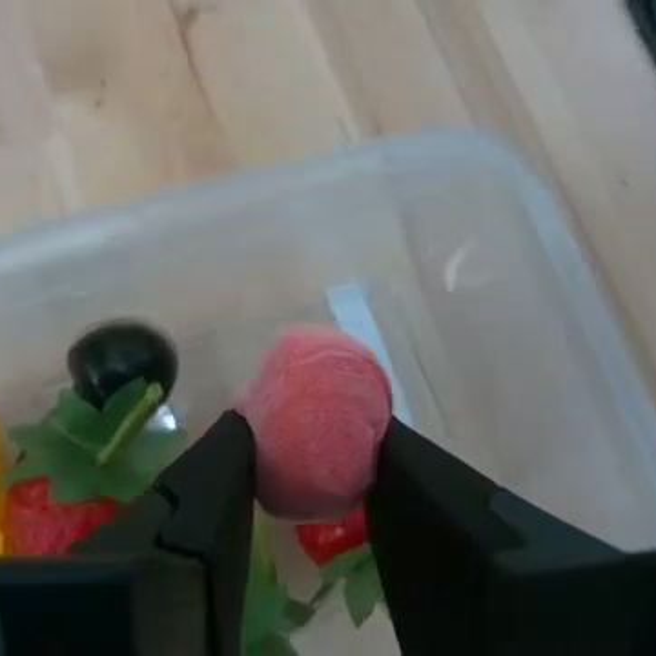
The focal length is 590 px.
1. In image coordinates where x increases rightward, what sign, positive or negative, does the horizontal displacement from the dark berry at [121, 356] to the tupperware at [520, 274] have?
Positive.
2. If my eyes are on the tupperware at [520, 274] and I'm where the camera is, should I glance right or left to spot the dark berry at [121, 356]?
Left.
